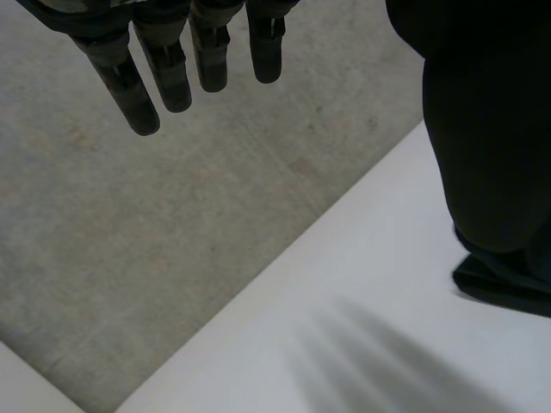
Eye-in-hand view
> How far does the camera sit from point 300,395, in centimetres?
29.6 cm.
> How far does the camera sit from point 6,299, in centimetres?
56.8 cm.
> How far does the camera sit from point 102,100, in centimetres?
59.1 cm.
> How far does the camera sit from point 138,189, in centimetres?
61.1 cm.
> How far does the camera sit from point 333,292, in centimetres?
40.0 cm.
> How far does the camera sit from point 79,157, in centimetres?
58.5 cm.
